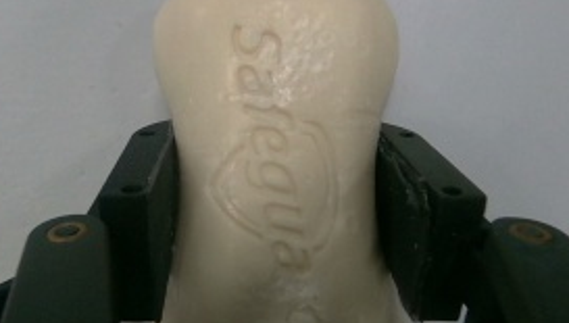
Does pixel (86, 5) appear closer to the camera than pixel (332, 84) in this picture? Answer yes or no.
no
which is nearer, pixel (457, 9) or pixel (417, 309)
pixel (417, 309)
Guess how far pixel (30, 80) is from the lens.
10.8 centimeters
How far away does pixel (430, 107) sit from the point where this was shot?
12.2 centimeters
depth from camera for pixel (84, 61)
11.0 centimeters
How far are pixel (457, 9) and pixel (84, 61) from each other?
10.0 centimeters
